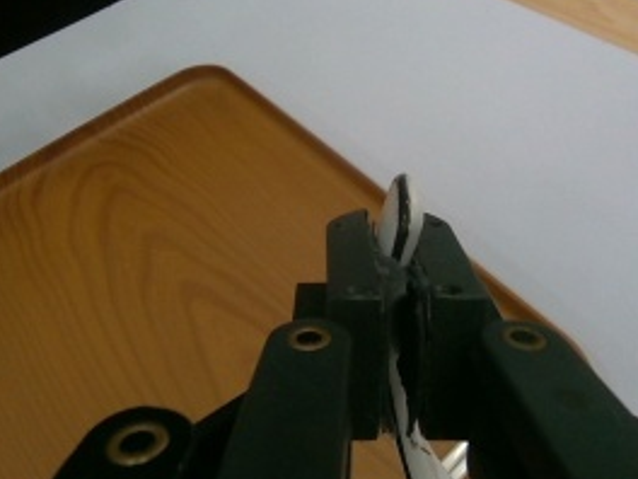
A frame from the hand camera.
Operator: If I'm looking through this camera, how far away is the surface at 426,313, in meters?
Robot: Approximately 0.077 meters.
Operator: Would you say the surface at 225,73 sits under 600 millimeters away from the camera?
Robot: yes
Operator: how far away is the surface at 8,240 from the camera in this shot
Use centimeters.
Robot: 36.1 centimeters.
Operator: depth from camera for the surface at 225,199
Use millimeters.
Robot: The camera is 349 millimeters from the surface at 225,199.
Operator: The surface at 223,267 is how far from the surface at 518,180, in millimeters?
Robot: Estimated: 189 millimeters.
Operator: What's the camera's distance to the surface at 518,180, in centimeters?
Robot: It's 32.2 centimeters away.
